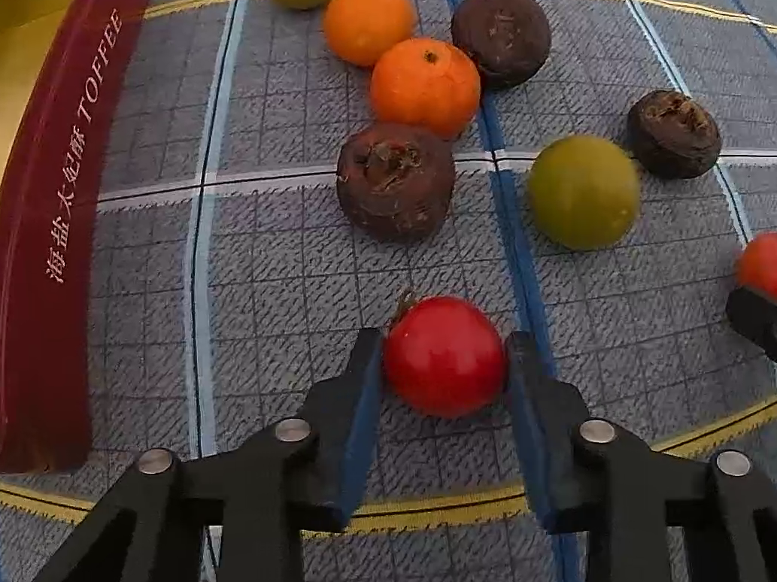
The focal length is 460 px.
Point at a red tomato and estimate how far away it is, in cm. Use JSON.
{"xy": [444, 368], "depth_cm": 10.6}
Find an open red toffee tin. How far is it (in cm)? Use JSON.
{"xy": [63, 195], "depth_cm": 11.2}
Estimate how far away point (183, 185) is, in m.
0.14
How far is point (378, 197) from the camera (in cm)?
13.0
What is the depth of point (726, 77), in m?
0.21
